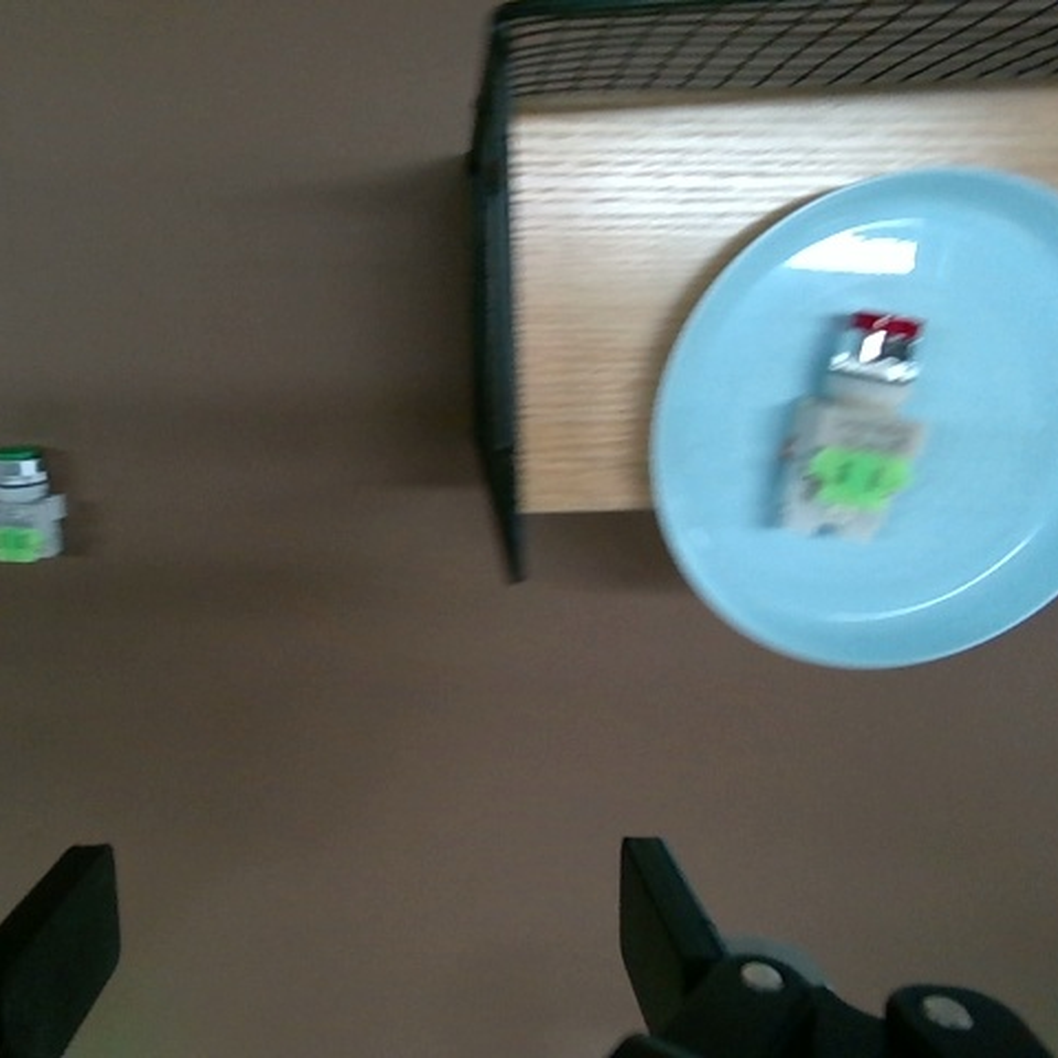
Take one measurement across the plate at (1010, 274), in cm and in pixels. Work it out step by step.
Actual span: about 18.4 cm
Edge pixels: (888, 177), (888, 666)
Apparent span = 666 - 177 = 489 px
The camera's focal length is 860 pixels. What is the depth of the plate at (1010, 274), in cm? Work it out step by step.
Depth = focal length * actual span / apparent span = 860 * 18.4 / 489 = 32.4 cm
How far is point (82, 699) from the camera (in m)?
0.548
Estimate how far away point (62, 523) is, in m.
0.514
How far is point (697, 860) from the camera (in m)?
0.573
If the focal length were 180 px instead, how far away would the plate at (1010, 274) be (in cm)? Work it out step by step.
Depth = focal length * actual span / apparent span = 180 * 18.4 / 489 = 6.8 cm
